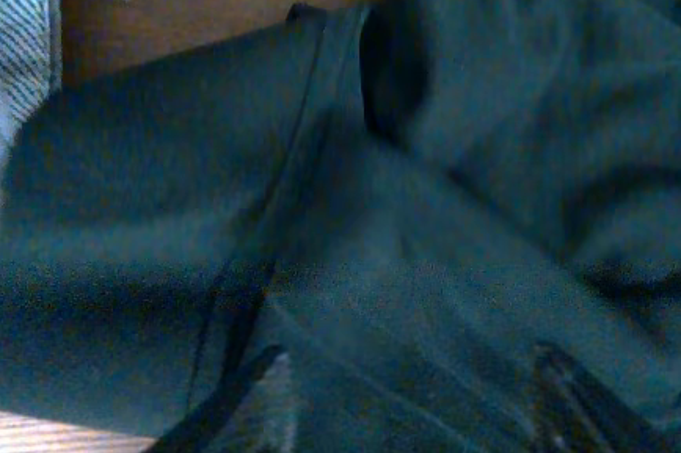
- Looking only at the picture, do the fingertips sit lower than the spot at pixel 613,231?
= yes
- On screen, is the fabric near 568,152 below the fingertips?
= no
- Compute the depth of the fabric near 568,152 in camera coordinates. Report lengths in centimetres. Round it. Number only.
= 20
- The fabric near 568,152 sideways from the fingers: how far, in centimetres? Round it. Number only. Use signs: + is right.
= 6
